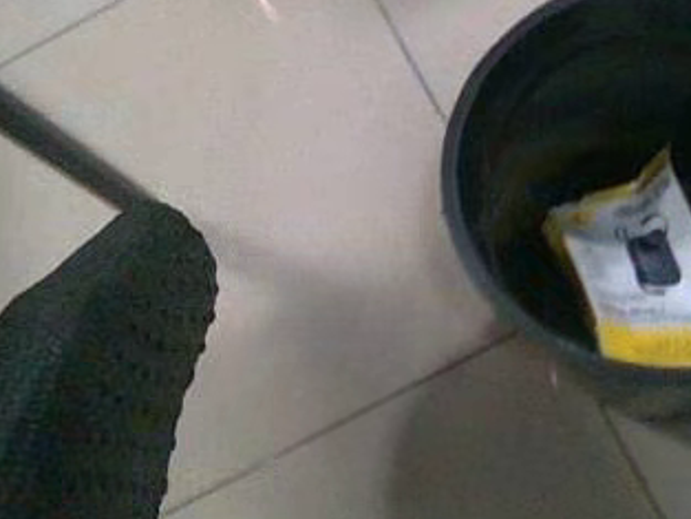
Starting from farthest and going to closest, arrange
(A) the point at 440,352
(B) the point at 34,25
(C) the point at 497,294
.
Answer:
(B) the point at 34,25 → (A) the point at 440,352 → (C) the point at 497,294

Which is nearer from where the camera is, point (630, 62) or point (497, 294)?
point (497, 294)

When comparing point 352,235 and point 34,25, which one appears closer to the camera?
point 352,235

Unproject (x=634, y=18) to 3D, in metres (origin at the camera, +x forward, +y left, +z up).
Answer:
(0.535, -0.180, 0.149)

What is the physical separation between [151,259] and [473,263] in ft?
1.32

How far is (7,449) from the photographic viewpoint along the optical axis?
0.07 metres

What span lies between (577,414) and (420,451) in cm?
12.5

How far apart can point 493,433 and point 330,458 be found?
13.3cm

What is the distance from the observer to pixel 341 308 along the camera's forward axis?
0.77m

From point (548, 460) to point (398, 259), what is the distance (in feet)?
0.68

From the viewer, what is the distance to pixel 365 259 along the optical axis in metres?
0.78

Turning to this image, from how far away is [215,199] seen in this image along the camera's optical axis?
848 millimetres

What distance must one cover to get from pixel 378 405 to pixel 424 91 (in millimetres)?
286

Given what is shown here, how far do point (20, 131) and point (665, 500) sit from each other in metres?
0.54

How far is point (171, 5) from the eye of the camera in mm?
946

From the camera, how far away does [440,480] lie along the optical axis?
0.70 meters

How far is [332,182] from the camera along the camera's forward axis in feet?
2.67

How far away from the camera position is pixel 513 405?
2.294 feet

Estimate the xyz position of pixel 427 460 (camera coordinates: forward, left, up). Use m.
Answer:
(0.709, -0.065, -0.155)

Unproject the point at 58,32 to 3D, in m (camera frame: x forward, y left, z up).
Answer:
(0.985, 0.310, 0.248)

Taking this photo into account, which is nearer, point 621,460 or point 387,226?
point 621,460

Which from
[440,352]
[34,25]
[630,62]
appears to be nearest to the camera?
[630,62]

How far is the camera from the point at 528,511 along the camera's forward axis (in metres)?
0.67
